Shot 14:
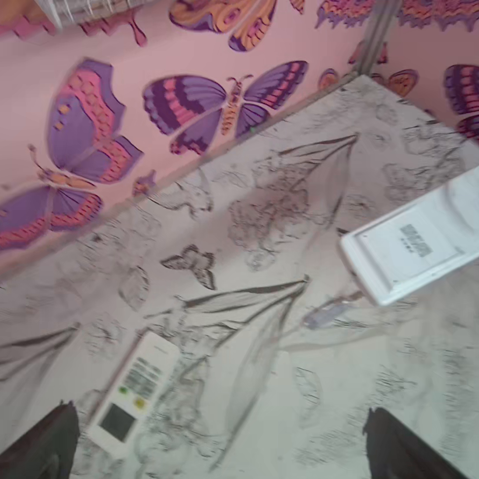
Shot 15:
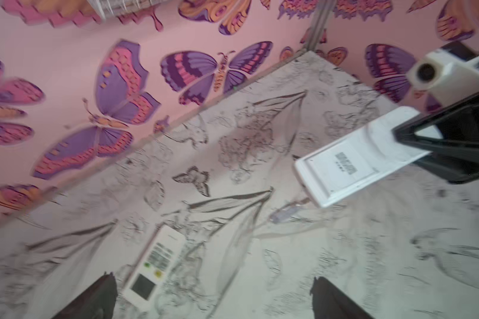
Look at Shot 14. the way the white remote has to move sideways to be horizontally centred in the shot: right.
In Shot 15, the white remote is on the left.
